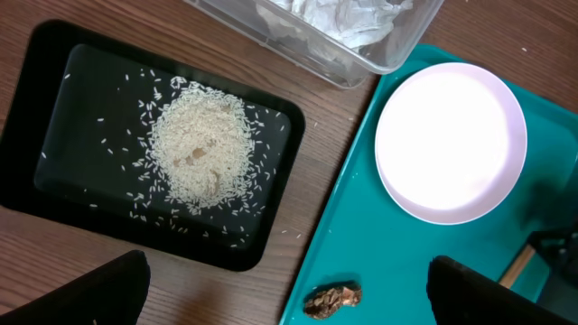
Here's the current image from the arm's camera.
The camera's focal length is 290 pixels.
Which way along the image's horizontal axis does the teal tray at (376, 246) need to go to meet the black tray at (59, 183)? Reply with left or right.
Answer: left
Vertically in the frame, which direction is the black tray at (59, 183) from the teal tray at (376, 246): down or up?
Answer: up
